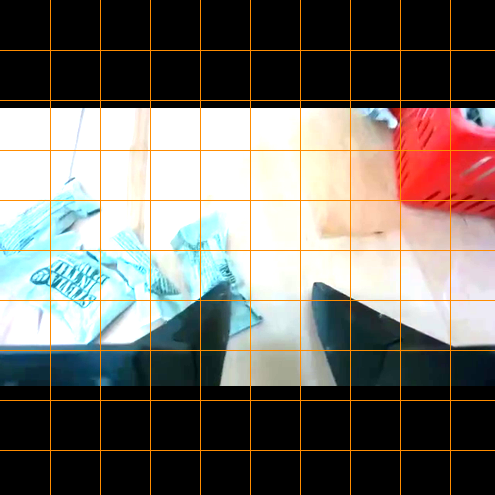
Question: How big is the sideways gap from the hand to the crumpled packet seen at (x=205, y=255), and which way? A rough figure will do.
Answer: 3 cm left.

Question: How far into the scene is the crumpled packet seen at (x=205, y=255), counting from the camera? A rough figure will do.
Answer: 12 cm.

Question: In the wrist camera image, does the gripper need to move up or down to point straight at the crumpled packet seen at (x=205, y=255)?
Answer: Up.

